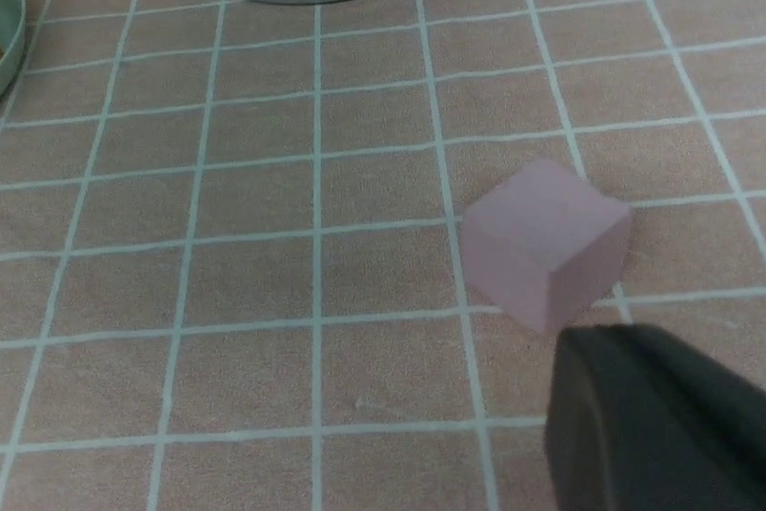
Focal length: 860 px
Determine whether the pink cube is narrower than 7.2 centimeters. (Y/N)
Y
Camera distance of the pink cube?
24.6 centimeters
